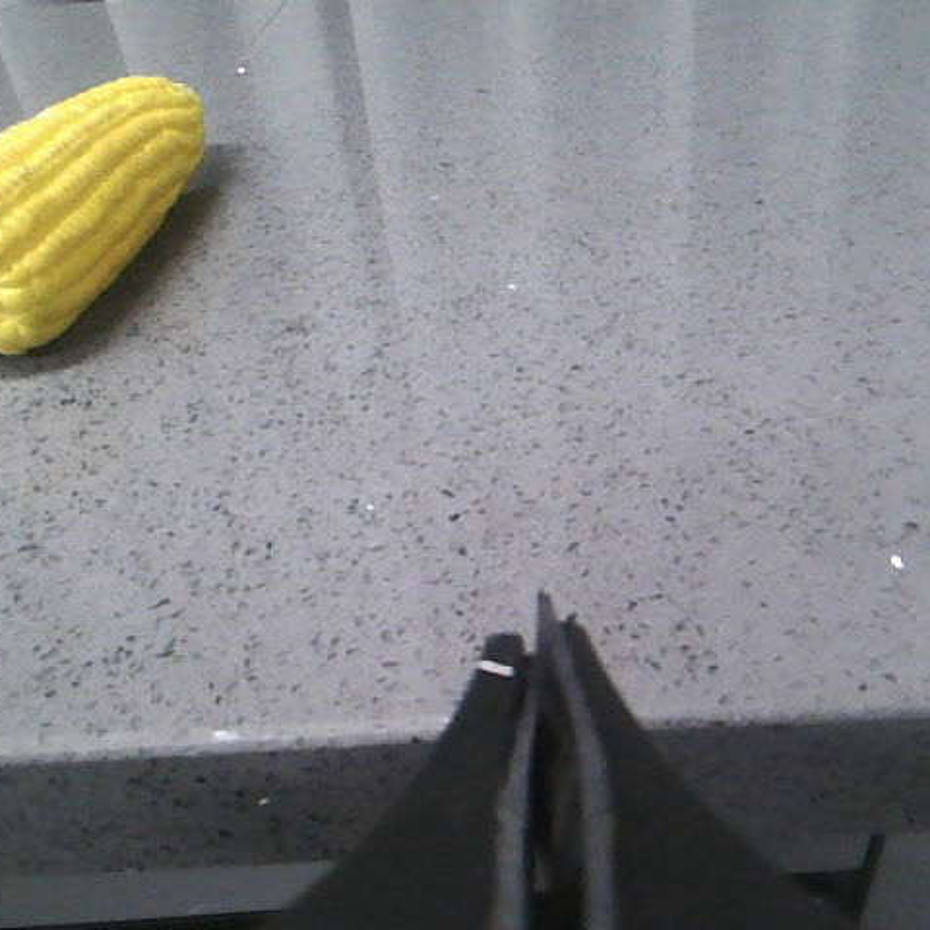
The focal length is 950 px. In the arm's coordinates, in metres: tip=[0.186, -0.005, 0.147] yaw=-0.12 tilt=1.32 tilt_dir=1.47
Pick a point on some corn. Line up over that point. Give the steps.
Corn: pixel (28, 223)
Where the gripper would land: (571, 898)
Error right in the image ≈ -0.135 m
Error up in the image ≈ 0.167 m
Image right, in the arm's axes = (cos(yaw), sin(yaw)) = (cos(-0.12), sin(-0.12)) = (0.993, -0.120)
Image up, in the arm's axes = (-sin(yaw), cos(yaw)) = (0.120, 0.993)
Move = error right * image right + error up * image up = -0.135 * (0.993, -0.120) + 0.167 * (0.120, 0.993) = (-0.114, 0.182) m
Target = tip + move = (0.186, -0.005) + (-0.114, 0.182) = (0.072, 0.177) m
Length of the move = sqrt((-0.114)^2 + 0.182^2) = 0.215 m
Lined up before the move (within 0.02 m)? 0.215 >= 0.02, so no
